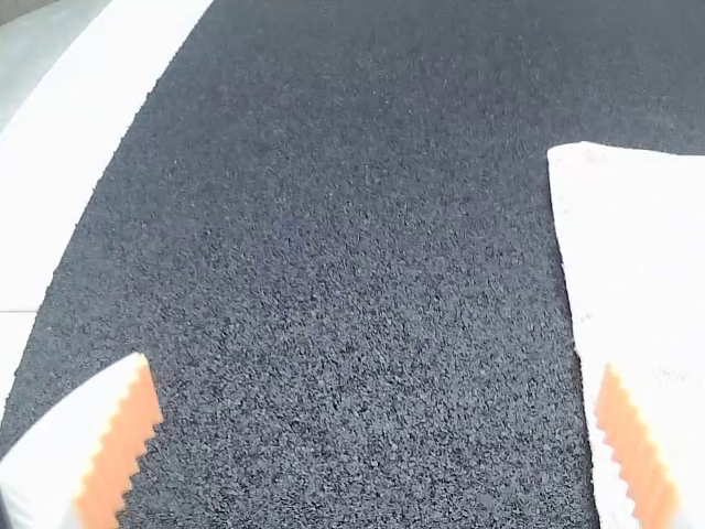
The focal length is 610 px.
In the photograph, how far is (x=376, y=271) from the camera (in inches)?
11.89

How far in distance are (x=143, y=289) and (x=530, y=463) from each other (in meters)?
0.218

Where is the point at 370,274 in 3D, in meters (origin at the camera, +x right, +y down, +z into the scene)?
(-0.007, 0.000, 0.301)

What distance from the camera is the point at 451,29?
0.463 m

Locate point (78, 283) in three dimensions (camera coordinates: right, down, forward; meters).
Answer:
(-0.181, 0.005, 0.318)

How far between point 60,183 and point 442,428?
1.384 metres

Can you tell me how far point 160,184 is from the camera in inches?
14.48

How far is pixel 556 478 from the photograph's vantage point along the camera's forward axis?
223 millimetres

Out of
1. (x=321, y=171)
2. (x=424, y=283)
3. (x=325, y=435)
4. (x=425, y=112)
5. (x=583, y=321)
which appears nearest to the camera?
(x=325, y=435)

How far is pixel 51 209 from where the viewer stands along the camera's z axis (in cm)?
123.7

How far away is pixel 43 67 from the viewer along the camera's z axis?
233.5 cm

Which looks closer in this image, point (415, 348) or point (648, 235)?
point (415, 348)

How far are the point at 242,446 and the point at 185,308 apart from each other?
88 millimetres

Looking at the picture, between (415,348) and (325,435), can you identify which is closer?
(325,435)

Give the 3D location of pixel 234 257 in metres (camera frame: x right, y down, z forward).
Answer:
(-0.080, -0.010, 0.318)

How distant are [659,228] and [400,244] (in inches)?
5.65

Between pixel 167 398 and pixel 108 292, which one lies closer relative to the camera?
pixel 167 398

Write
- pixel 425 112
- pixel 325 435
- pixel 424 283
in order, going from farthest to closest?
pixel 425 112 → pixel 424 283 → pixel 325 435

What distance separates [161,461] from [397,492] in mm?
106

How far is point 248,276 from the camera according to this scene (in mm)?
308

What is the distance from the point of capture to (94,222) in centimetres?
35.3

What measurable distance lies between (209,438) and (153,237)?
140mm

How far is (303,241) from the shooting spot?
1.050ft
